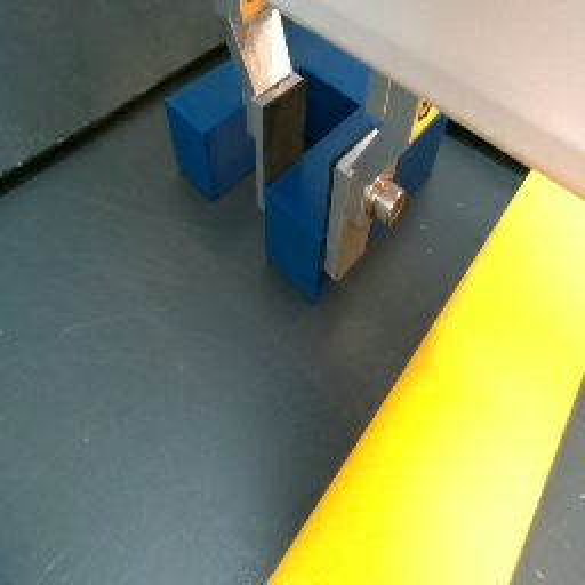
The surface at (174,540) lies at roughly 111 mm from the camera.
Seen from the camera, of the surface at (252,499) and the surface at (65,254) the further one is the surface at (65,254).
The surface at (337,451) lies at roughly 124 mm from the camera.
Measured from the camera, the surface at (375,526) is 79 mm away.
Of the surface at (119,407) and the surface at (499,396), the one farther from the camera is the surface at (119,407).
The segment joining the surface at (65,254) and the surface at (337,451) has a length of 139 mm.
